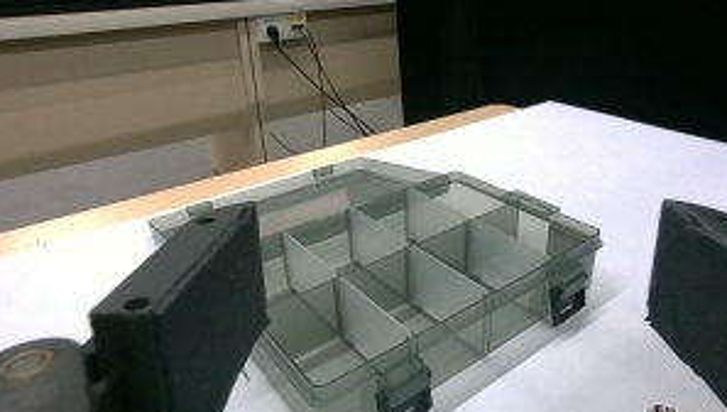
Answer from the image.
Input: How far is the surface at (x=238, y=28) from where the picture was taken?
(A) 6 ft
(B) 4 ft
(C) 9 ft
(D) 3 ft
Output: B
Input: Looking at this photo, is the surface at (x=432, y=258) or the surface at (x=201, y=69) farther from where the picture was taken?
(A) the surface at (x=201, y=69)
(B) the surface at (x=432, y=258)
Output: A
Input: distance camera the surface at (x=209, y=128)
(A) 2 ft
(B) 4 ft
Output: B
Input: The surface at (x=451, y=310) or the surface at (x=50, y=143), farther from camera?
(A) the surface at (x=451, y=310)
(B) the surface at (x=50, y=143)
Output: B
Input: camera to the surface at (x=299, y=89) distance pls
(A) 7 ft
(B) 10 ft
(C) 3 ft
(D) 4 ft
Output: D
